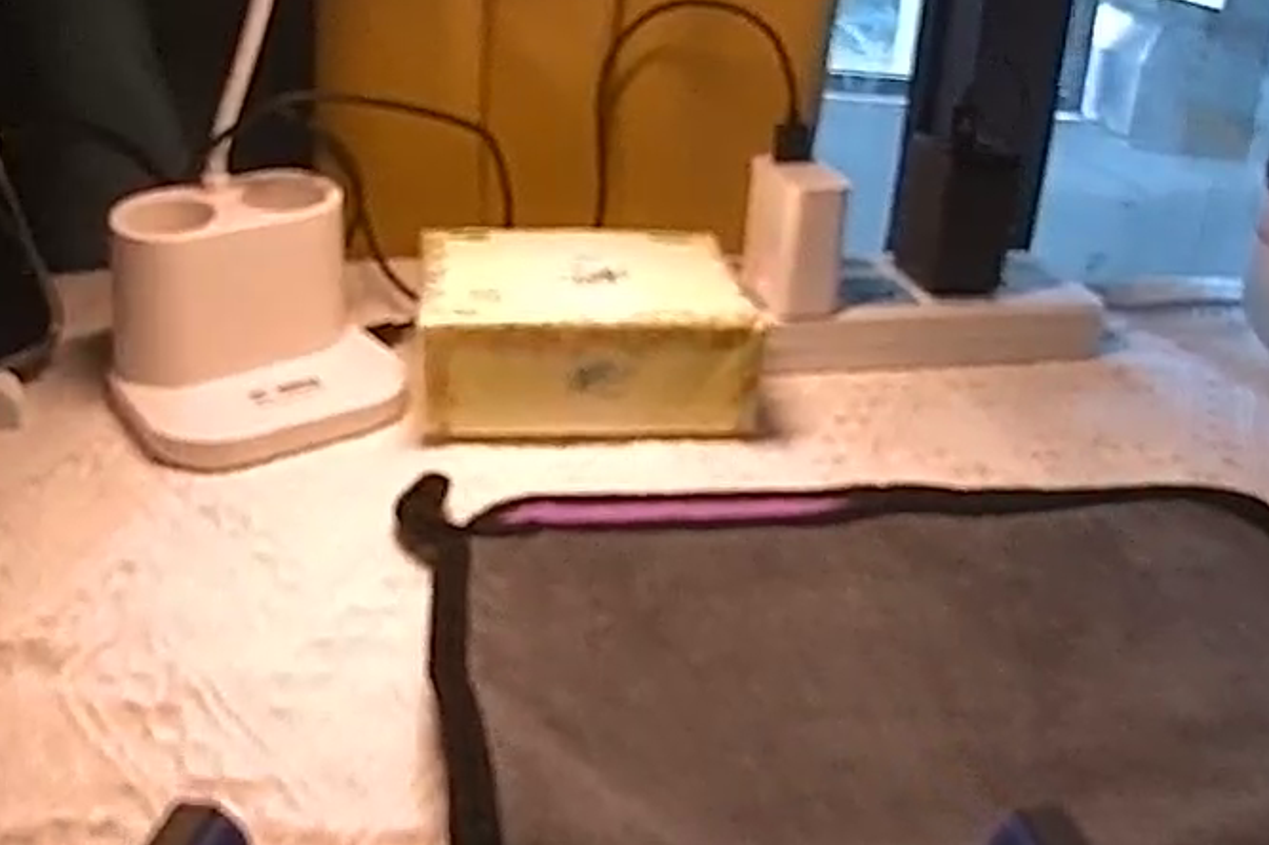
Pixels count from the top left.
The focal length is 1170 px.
> If a hook dragged the lamp horizontally until it reached the nearer side edge of the picture, would it move right or left?
left
> Once the photo is flipped left to right, which side of the frame holds the lamp, left or right?
right
